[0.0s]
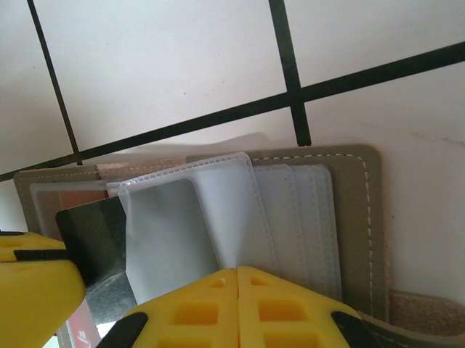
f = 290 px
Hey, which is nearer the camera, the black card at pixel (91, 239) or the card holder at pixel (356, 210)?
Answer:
The card holder.
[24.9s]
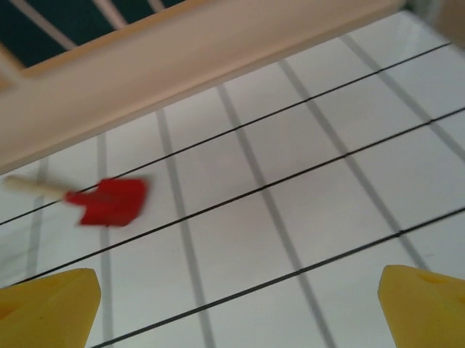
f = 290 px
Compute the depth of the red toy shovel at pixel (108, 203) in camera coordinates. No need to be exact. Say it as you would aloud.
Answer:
Three hundred sixty millimetres.
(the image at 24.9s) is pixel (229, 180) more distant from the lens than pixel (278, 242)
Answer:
Yes.
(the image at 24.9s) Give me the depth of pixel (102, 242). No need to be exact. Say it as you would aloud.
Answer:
Three hundred forty-two millimetres.
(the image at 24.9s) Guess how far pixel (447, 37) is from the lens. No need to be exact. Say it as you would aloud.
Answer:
Three hundred eighty millimetres.
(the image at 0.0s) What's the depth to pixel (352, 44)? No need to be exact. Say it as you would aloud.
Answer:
Sixty-eight millimetres.
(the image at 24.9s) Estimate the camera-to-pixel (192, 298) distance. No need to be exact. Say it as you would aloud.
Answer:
Two hundred eighty-two millimetres.
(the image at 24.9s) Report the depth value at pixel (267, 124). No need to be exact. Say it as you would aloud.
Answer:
Three hundred seventy-four millimetres.
